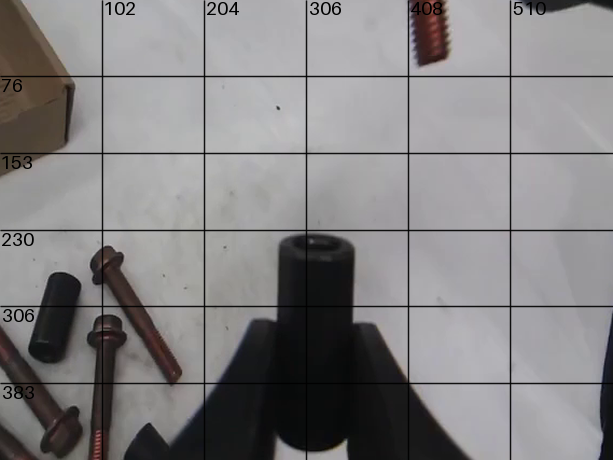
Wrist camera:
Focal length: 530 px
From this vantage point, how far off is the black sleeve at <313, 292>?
10.4 centimetres.
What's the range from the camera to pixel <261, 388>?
9.2 centimetres.
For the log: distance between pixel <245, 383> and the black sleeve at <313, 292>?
2.1 centimetres.
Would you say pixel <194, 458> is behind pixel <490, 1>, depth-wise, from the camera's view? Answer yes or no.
No.
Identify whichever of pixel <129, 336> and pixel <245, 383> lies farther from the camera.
Pixel <129, 336>.
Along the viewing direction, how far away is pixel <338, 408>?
10.7 centimetres.
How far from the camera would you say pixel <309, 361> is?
10.4 centimetres.
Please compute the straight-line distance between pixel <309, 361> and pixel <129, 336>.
18.3 centimetres.
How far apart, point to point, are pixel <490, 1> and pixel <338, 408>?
53.4 centimetres.
